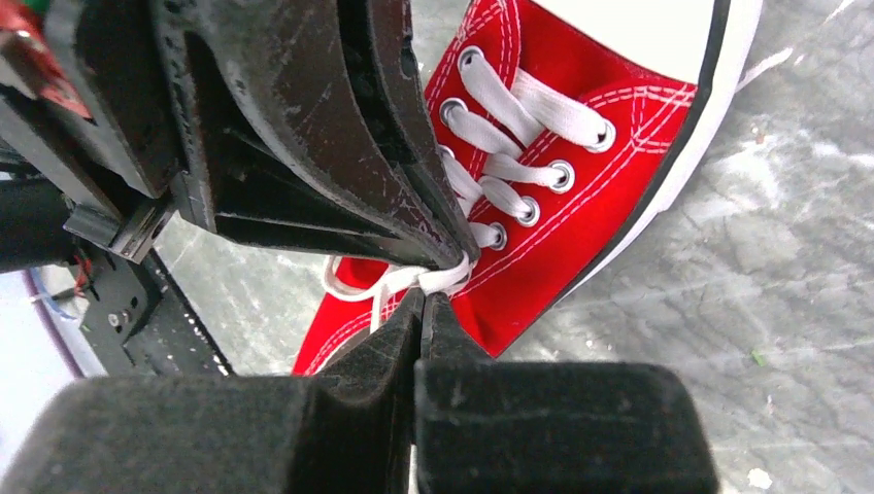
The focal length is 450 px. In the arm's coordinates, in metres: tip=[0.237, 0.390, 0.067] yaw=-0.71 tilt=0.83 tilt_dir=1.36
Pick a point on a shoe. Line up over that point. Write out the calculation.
Shoe: at (580, 87)
Spot straight below the gripper: (489, 269)
Error right in the image ≈ 0.043 m
Error up in the image ≈ 0.068 m
Image right, in the arm's axes = (cos(yaw), sin(yaw)) = (cos(-0.71), sin(-0.71)) = (0.758, -0.652)
Image up, in the arm's axes = (-sin(yaw), cos(yaw)) = (0.652, 0.758)
Move = error right × image right + error up × image up = 0.043 × (0.758, -0.652) + 0.068 × (0.652, 0.758) = (0.077, 0.024) m
New position = tip + move = (0.237, 0.390) + (0.077, 0.024) = (0.314, 0.414) m
Distance to move = √(0.077² + 0.024²) = 0.081 m
Lined up before moving (within 0.02 m)? 0.081 ≥ 0.02, so no
